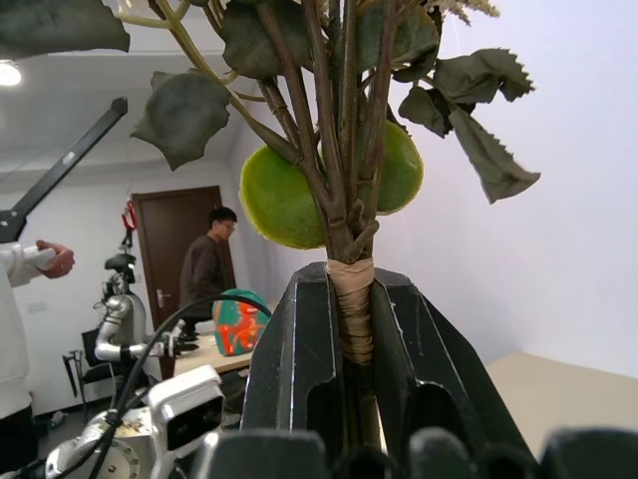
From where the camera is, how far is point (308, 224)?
91mm

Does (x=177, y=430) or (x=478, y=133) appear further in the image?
(x=177, y=430)

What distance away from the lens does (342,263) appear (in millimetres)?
88

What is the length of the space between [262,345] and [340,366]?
0.016 meters

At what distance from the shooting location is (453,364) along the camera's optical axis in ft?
0.208

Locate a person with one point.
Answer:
(204, 269)

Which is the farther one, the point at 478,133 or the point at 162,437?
the point at 162,437

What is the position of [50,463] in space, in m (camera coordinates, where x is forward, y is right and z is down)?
(0.300, -0.202, 0.172)

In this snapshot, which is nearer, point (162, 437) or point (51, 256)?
point (162, 437)

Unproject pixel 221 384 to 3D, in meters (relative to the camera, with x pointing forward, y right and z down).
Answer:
(0.279, -0.065, 0.103)

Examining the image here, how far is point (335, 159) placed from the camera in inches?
3.35

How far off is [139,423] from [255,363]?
1.007ft

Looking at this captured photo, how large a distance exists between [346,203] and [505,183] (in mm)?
39

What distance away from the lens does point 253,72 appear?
0.290 ft

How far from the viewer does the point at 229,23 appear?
8.9 cm

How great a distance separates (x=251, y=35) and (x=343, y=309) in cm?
6.3

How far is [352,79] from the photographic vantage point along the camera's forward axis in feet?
0.272

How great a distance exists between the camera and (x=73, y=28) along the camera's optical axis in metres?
0.085
